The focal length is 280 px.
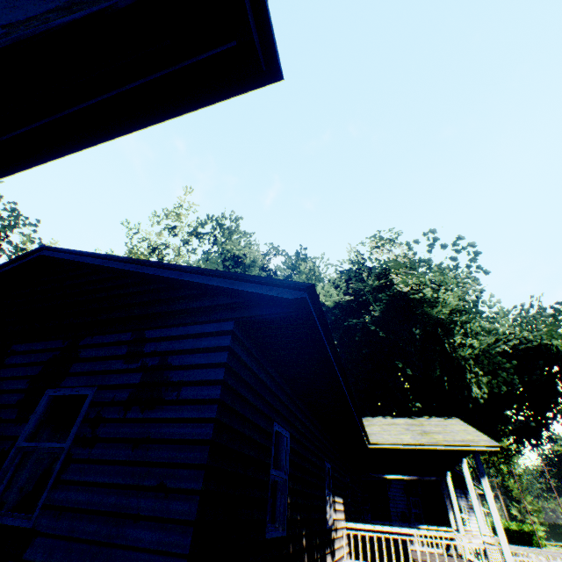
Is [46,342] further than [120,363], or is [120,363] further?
[46,342]

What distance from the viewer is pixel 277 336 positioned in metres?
4.55

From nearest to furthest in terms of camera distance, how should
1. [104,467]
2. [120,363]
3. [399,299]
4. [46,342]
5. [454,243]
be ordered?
[104,467], [120,363], [46,342], [399,299], [454,243]

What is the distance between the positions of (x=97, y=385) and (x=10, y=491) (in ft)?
31.2

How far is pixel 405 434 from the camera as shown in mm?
11789

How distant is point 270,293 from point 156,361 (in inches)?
81.8

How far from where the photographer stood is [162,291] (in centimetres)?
515

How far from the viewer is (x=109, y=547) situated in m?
2.86

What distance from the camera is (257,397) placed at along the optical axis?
15.2 feet

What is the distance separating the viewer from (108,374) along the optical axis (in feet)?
14.1

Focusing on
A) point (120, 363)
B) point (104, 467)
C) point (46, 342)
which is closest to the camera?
point (104, 467)

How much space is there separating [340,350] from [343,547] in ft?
38.1

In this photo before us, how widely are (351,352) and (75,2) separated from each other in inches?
828

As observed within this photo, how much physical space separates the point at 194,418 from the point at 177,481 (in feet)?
2.08

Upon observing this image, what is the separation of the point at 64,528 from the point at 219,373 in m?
2.27

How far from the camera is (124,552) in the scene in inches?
110

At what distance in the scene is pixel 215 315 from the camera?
4383mm

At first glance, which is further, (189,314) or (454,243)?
(454,243)

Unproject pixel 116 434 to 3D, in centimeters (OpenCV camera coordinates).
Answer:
(-213, 198, 363)

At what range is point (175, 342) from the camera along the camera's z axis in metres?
4.30

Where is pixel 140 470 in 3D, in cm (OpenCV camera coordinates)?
(-162, 219, 325)

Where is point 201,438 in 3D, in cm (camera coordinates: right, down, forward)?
(-92, 183, 327)

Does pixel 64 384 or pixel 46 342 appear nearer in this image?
pixel 64 384
